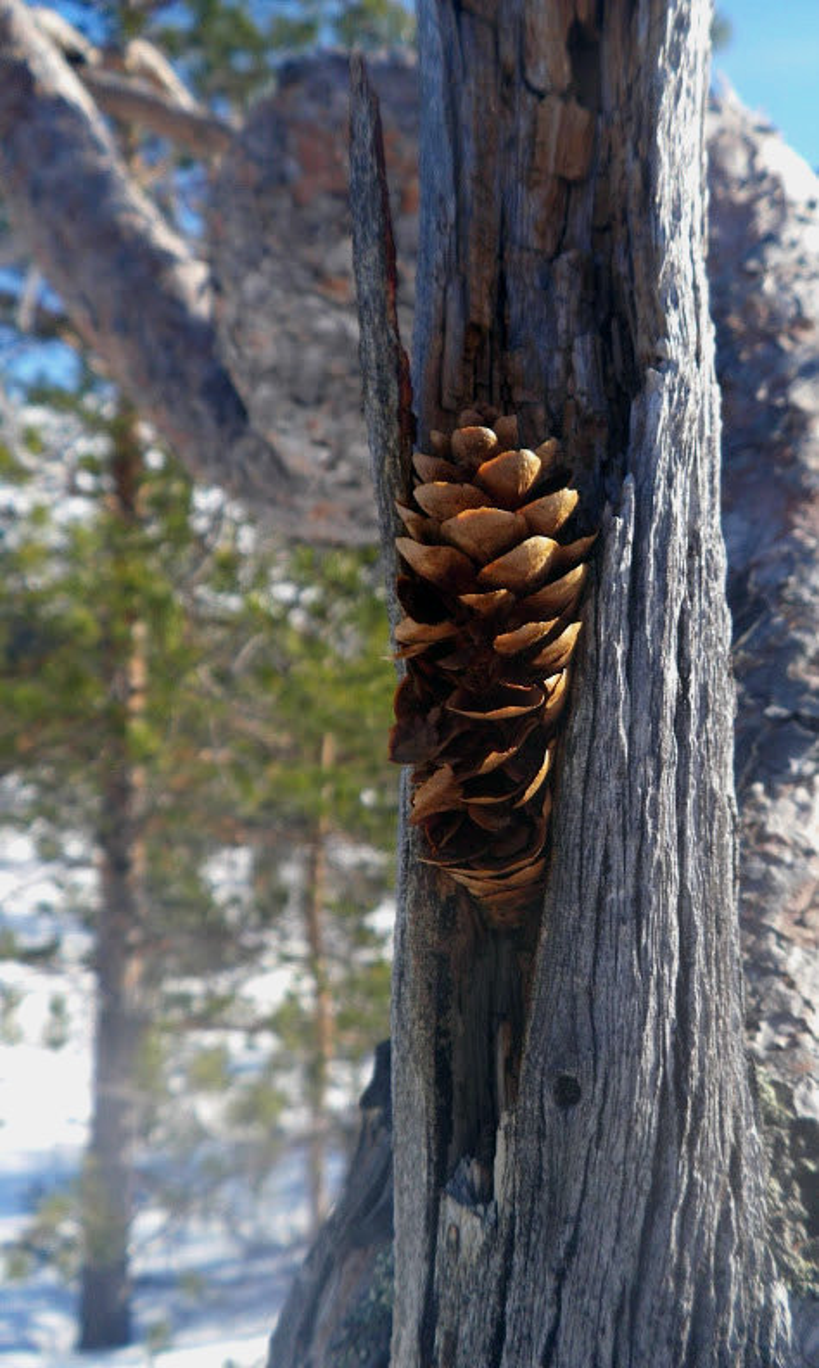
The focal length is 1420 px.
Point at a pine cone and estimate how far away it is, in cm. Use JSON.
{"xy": [488, 653], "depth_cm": 27.3}
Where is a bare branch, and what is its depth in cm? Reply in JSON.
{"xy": [158, 113], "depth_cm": 71.7}
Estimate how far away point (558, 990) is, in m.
0.283
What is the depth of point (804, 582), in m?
0.374
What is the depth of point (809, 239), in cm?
43.3
